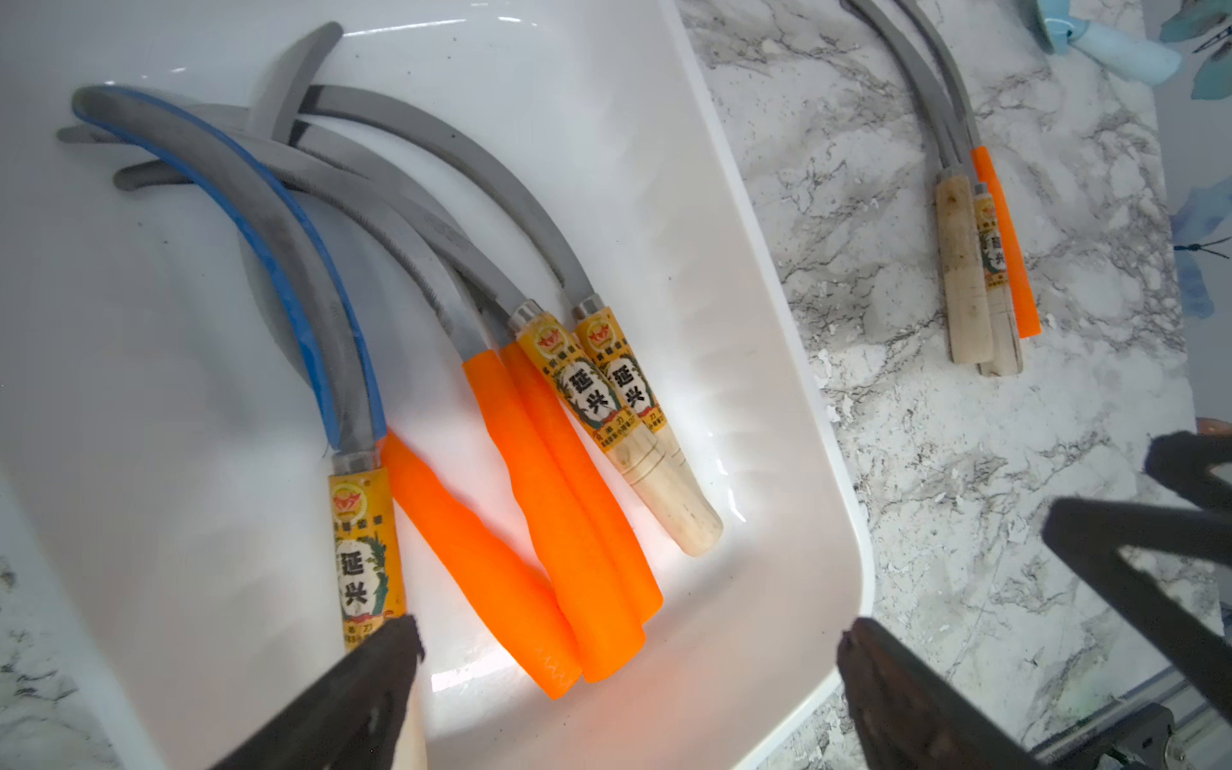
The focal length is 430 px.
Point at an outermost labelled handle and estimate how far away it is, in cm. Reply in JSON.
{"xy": [985, 172], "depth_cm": 33.4}
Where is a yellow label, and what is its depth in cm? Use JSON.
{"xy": [366, 557], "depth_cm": 16.9}
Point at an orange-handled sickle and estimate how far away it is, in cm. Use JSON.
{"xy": [511, 597], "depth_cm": 18.9}
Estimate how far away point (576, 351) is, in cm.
20.1
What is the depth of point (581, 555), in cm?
19.4
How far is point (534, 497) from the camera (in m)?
0.192
